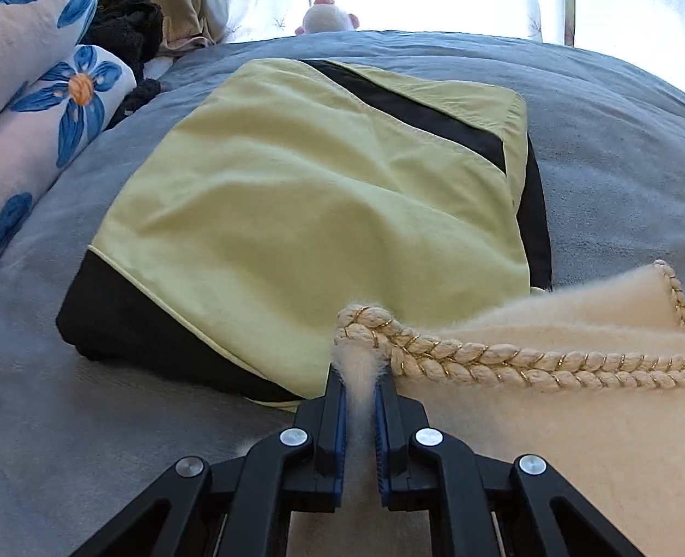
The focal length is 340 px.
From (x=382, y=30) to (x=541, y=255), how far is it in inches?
37.28

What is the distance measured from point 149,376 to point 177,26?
42.80 inches

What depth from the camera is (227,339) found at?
129 millimetres

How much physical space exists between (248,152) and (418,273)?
0.131 metres

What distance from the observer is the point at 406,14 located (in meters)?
0.730

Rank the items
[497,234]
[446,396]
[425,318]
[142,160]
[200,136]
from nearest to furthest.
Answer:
1. [446,396]
2. [425,318]
3. [497,234]
4. [200,136]
5. [142,160]

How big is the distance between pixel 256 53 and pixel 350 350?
734 millimetres

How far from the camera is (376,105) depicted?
24.2 cm

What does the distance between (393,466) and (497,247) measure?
11.2cm

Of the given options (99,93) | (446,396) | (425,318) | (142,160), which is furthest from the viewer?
(99,93)

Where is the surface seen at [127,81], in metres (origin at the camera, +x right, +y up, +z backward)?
(-0.437, 0.401, -0.488)

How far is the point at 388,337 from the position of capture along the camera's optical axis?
11.4 cm

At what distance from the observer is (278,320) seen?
0.136 m

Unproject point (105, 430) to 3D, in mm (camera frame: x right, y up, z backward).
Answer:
(-124, -77, -130)

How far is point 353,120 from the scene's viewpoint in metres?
0.220

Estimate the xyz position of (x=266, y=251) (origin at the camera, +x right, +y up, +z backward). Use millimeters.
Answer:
(-34, 12, -149)

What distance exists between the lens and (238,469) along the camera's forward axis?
0.066 meters

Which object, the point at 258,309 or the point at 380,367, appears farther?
the point at 258,309

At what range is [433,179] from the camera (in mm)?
175

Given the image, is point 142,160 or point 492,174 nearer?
point 492,174

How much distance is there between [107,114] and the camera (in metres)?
0.453

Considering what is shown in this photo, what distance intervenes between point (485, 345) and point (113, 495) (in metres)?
0.176

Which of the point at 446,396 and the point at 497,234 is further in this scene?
the point at 497,234
